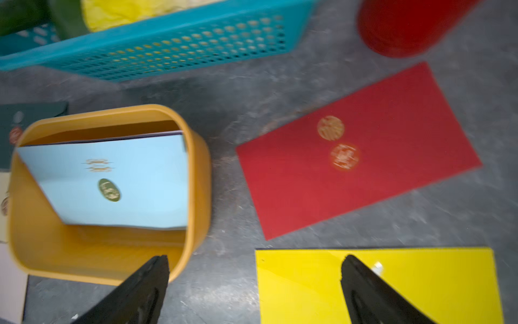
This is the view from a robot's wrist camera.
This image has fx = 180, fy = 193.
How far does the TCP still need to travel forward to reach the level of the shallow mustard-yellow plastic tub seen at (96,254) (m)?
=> 0.085 meters
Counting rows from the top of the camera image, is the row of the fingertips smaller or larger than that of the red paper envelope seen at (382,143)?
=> Larger
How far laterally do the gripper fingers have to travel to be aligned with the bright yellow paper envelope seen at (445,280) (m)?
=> Right 0.180 meters
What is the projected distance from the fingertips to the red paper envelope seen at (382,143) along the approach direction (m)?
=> 0.118 meters
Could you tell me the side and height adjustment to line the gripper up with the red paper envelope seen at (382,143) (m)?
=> Right 0.134 meters and up 0.018 meters
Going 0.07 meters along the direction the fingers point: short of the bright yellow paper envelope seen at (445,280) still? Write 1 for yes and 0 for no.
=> 0
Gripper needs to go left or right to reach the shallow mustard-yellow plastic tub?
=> Left
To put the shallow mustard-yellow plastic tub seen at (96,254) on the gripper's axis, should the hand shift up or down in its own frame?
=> Down
